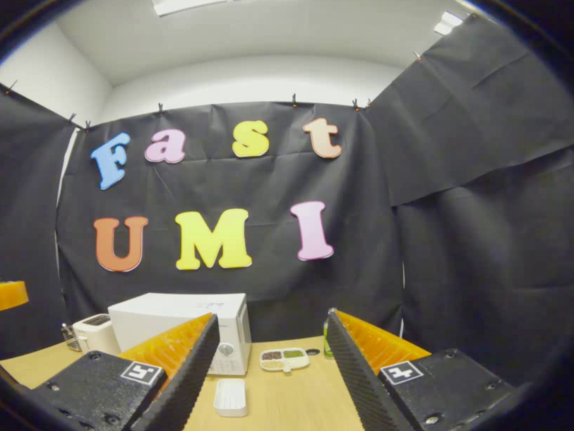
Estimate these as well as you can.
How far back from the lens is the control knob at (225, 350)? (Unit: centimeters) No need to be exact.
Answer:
50
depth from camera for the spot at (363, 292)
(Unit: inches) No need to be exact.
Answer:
39
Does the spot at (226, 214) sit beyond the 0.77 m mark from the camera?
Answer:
yes
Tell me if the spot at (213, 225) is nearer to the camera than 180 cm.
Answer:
yes
